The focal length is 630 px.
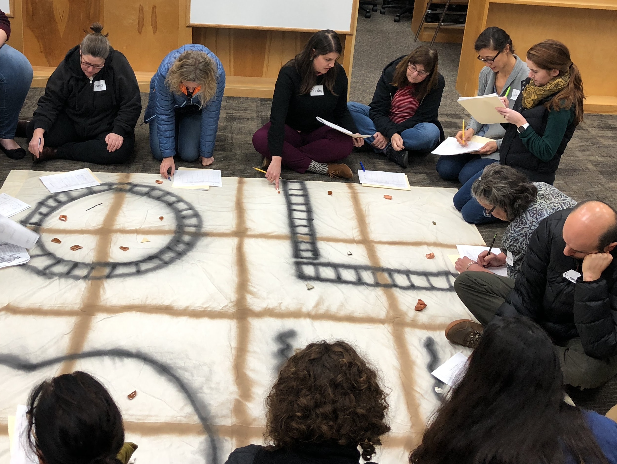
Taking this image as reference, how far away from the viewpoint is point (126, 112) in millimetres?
3617

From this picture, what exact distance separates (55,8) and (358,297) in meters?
3.36

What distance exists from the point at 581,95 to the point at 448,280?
3.78 feet

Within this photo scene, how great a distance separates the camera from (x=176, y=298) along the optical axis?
2589 mm

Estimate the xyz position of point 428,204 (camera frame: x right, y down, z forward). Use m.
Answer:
(0.67, -0.15, 3.53)

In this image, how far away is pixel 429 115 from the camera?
3994 millimetres

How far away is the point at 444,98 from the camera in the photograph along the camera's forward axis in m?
5.15

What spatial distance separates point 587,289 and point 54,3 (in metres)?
4.13

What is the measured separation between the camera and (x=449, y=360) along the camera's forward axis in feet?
7.88

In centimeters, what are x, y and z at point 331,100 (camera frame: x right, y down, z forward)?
(13, -78, 373)

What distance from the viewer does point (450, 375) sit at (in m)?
2.32

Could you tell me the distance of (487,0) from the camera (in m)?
4.69

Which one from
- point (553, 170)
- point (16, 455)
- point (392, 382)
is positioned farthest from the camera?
point (553, 170)

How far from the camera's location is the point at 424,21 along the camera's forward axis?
665 centimetres

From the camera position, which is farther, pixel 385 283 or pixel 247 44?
pixel 247 44

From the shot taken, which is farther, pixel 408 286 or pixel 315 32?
pixel 315 32

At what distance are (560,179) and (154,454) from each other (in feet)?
10.3

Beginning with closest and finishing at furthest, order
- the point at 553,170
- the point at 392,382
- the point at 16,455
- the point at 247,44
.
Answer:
the point at 16,455
the point at 392,382
the point at 553,170
the point at 247,44

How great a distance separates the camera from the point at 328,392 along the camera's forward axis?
4.13ft

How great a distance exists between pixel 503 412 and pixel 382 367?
1092mm

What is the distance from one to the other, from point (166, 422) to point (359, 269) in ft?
3.93

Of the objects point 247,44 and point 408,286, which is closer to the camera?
point 408,286

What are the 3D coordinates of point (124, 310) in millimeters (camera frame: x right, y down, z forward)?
(-733, 313, 2500)
